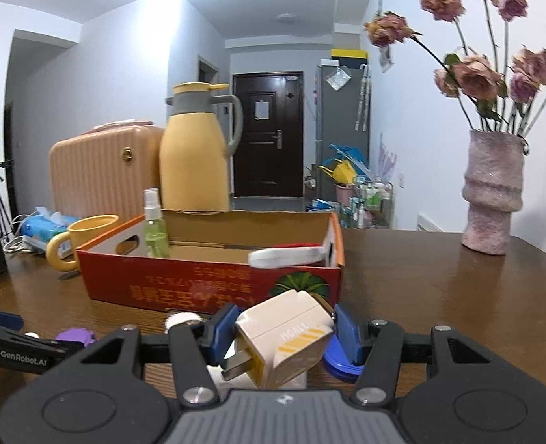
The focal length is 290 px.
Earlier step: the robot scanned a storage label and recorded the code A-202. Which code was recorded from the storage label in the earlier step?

The recorded code was A-202.

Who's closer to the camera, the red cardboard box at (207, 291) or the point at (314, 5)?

It's the red cardboard box at (207, 291).

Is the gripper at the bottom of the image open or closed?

The gripper appears to be closed around a pale, block-like object.

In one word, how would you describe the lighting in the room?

Bright

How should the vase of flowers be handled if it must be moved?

Gently, upright, supporting its base.

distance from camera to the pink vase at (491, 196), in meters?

I'd estimate 0.43m.

